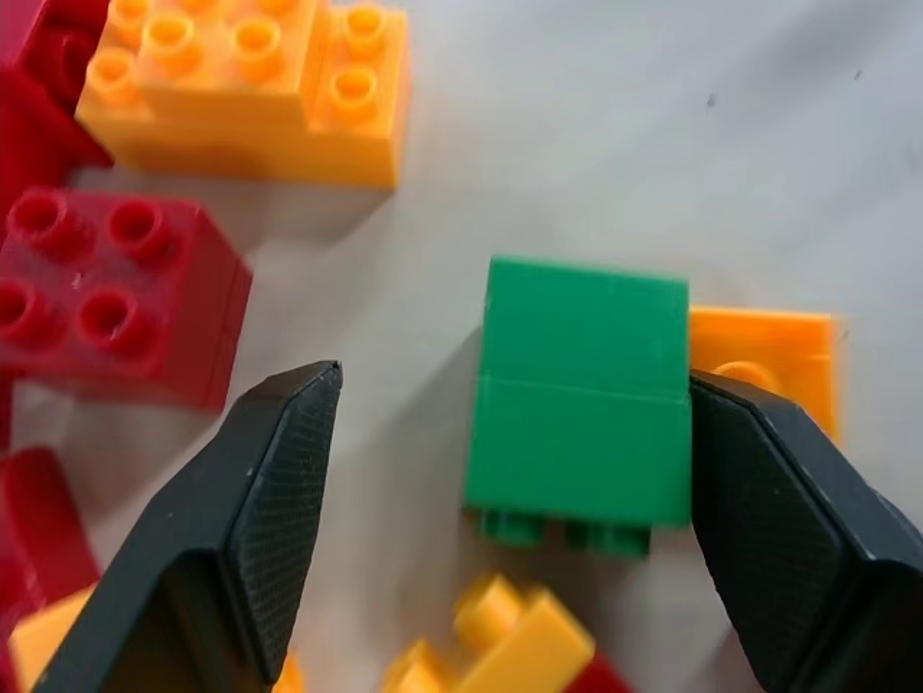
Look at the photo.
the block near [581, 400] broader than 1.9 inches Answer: No
